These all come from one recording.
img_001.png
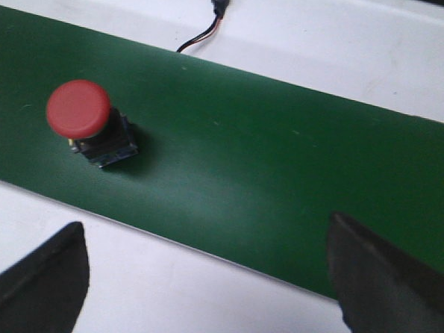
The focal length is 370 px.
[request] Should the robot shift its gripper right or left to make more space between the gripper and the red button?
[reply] right
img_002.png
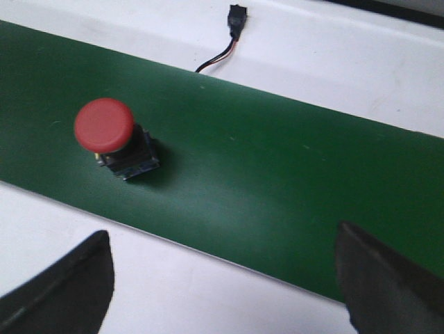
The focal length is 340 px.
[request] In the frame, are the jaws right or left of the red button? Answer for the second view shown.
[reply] right
